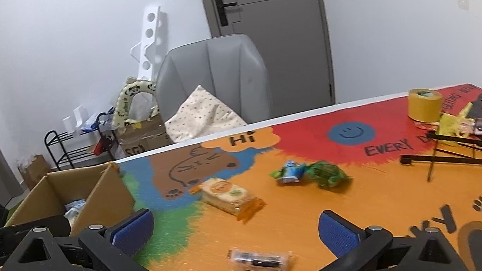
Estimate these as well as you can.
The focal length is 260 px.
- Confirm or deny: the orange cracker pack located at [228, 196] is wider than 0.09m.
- No
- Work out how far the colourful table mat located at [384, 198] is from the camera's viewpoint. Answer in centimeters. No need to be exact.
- 31cm.
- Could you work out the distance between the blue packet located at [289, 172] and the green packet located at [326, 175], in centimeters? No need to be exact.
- roughly 6cm
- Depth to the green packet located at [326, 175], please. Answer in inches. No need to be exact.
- That's 13in.
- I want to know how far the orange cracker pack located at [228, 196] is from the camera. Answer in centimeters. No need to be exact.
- That's 35cm.
